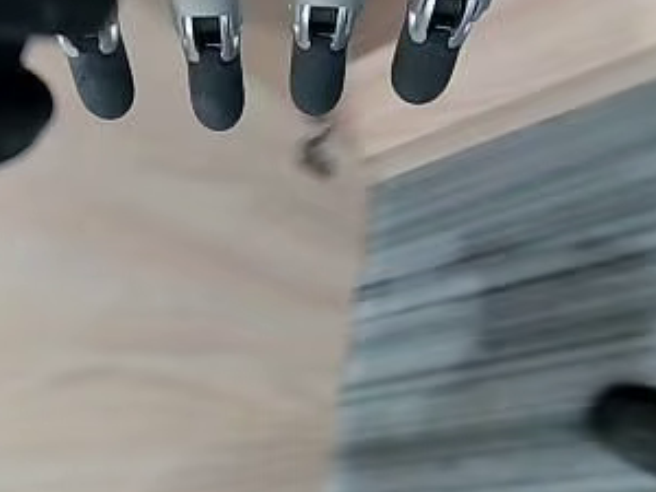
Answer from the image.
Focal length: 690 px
Measured from the camera, point (392, 285) is 740 mm away.
Point (429, 427) is at a depth of 694 mm.
From the lens, point (335, 298) is about 673 mm away.
